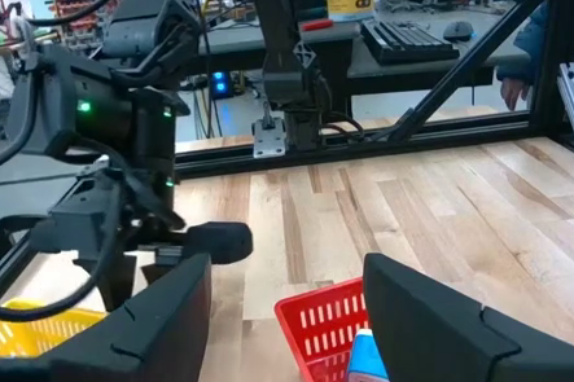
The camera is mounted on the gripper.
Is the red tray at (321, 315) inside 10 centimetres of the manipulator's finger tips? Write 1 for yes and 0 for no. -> 0
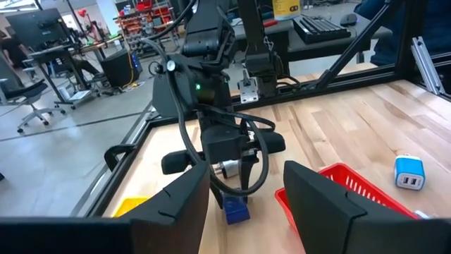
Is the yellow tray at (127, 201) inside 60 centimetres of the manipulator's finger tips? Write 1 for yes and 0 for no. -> 1
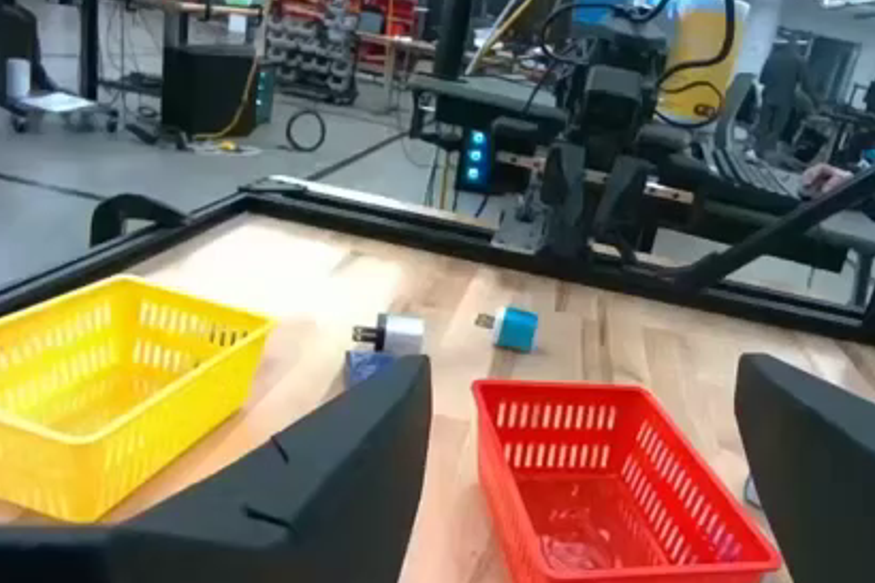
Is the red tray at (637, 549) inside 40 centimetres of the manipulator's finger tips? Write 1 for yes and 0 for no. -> 1
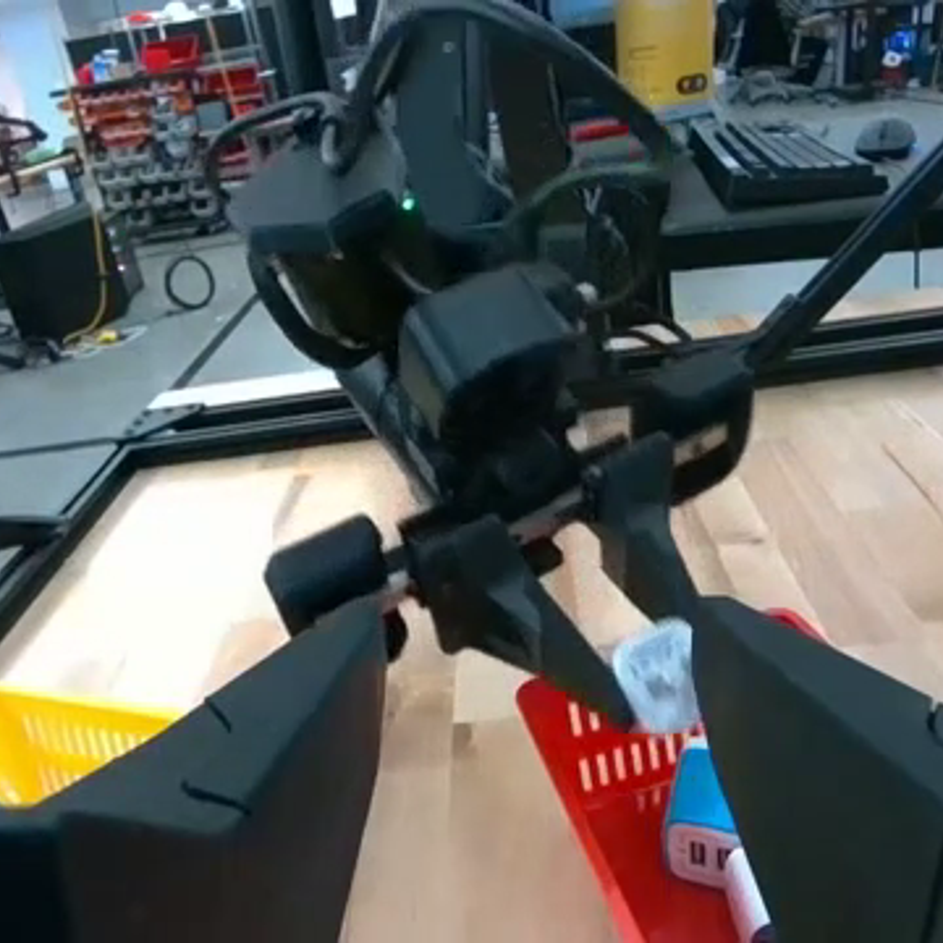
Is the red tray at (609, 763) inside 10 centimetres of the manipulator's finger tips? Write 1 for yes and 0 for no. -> 0
